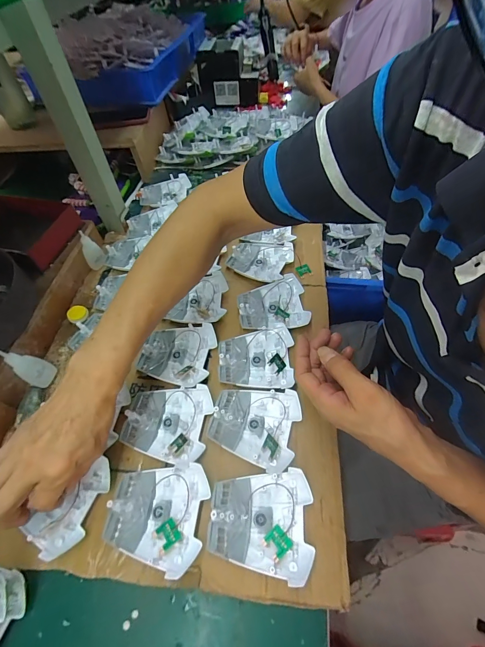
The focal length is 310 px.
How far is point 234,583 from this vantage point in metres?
0.314

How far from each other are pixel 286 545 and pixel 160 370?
0.265 meters

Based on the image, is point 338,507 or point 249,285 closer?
point 338,507

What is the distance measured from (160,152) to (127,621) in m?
0.900

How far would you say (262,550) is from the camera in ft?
1.053

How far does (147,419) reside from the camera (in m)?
0.401

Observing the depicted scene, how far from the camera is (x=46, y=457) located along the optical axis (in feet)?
0.926

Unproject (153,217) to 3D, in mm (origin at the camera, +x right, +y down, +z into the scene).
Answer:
(-184, -219, 633)

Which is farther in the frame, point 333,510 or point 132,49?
point 132,49

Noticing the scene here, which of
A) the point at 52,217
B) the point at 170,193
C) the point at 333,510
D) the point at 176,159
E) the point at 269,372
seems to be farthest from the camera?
the point at 176,159

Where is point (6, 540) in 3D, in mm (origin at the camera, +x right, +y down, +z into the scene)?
(-268, 246, 350)

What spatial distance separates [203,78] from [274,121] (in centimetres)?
31.9

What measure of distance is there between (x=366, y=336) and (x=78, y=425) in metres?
0.514

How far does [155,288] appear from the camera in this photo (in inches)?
12.98

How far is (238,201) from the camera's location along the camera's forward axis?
31.9cm

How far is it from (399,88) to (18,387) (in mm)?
545

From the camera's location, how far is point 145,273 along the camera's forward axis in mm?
325

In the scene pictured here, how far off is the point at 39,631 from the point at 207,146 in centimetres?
88.2

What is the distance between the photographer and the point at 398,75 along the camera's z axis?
221mm

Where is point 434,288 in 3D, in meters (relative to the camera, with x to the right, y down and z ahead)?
(0.176, -0.033, 0.282)

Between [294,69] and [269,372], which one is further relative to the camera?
[294,69]

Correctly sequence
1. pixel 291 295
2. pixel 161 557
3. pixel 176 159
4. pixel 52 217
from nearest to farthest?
pixel 161 557 → pixel 291 295 → pixel 52 217 → pixel 176 159

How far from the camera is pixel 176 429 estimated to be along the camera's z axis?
15.56 inches
